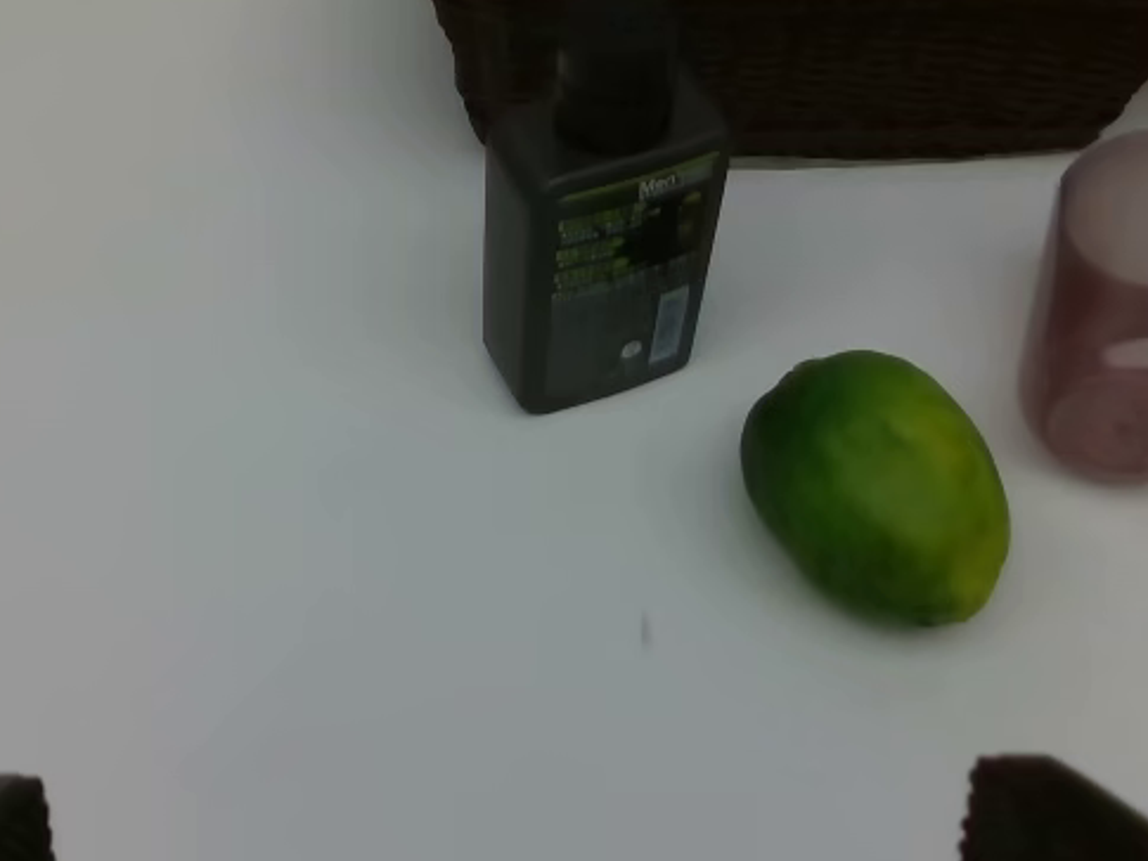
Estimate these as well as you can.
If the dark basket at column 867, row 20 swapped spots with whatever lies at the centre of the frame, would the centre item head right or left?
Right.
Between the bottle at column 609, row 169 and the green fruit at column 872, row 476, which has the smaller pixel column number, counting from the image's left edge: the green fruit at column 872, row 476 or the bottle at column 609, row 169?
The bottle.
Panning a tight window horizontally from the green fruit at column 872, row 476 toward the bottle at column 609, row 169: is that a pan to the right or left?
Left.
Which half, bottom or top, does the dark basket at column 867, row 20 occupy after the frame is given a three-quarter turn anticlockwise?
Bottom.
